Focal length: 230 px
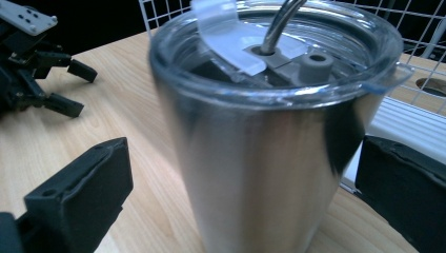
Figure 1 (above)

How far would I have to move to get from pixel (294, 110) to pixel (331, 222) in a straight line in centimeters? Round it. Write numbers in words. eighteen centimetres
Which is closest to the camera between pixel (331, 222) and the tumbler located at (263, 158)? the tumbler located at (263, 158)
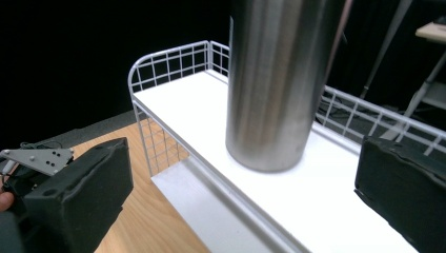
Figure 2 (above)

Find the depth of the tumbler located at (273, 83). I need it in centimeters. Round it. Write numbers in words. seventeen centimetres
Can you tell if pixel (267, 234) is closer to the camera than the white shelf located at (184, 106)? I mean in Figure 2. no
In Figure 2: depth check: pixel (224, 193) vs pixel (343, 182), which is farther pixel (224, 193)
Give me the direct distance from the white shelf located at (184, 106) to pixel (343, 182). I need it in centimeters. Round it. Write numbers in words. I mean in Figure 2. twenty-one centimetres
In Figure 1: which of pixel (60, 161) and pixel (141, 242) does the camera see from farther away pixel (60, 161)
